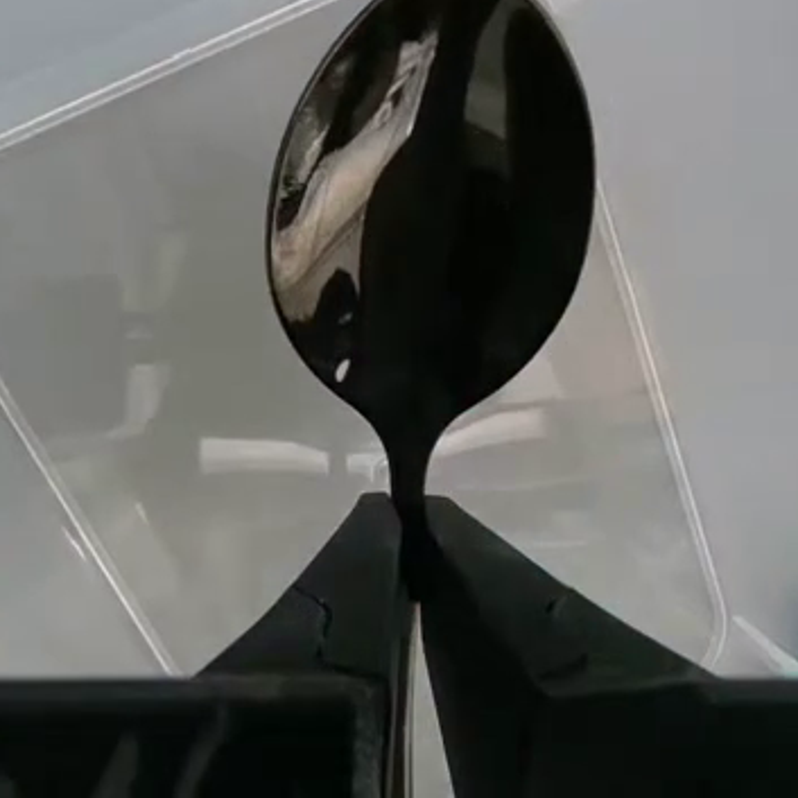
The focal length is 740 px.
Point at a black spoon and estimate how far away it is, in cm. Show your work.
Position in the image: (430, 200)
Edge pixels: (276, 164), (555, 328)
Size in the image = sqrt((555 - 276)^2 + (328 - 164)^2) = 324 px
True size: about 4.1 cm
Depth = focal length * true size / size in the image = 740 * 4.1 / 324 = 9.4 cm
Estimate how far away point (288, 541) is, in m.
0.148
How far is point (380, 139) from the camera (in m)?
0.088
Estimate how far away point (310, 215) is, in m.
0.091
